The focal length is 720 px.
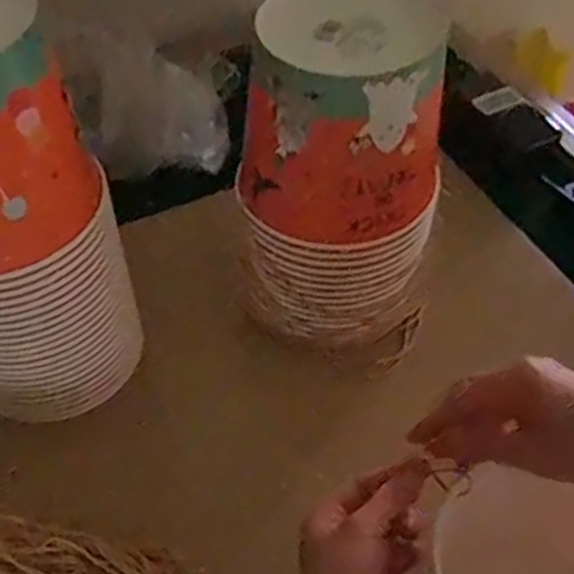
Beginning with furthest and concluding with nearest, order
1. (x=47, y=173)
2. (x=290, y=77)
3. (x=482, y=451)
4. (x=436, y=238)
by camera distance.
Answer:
(x=436, y=238)
(x=290, y=77)
(x=47, y=173)
(x=482, y=451)

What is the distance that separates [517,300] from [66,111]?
1.490ft

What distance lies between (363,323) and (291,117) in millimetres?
194

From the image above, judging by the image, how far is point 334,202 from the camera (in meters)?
0.547

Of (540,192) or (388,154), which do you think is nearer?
(388,154)

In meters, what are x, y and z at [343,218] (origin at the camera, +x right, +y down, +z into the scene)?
(0.040, -0.047, 0.556)

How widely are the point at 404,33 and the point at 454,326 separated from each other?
1.020ft

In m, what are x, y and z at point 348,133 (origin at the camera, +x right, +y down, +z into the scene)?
(0.039, -0.098, 0.511)

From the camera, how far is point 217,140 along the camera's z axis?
0.799 meters

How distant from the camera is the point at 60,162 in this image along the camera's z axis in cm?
46.6

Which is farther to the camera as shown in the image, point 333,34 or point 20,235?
point 333,34

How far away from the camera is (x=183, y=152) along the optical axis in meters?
0.788

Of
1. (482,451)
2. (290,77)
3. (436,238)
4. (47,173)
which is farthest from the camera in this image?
(436,238)

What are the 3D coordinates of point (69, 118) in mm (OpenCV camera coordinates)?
(-140, -104, 473)

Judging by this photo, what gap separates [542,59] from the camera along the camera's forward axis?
1.291 meters

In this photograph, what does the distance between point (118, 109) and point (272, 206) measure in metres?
0.293

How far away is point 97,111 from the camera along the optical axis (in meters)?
0.791

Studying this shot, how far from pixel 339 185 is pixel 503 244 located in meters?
0.274

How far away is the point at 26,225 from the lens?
0.464 meters

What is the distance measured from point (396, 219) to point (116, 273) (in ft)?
0.729

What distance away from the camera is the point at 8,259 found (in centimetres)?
47.1

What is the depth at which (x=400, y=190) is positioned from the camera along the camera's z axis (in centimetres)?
56.3
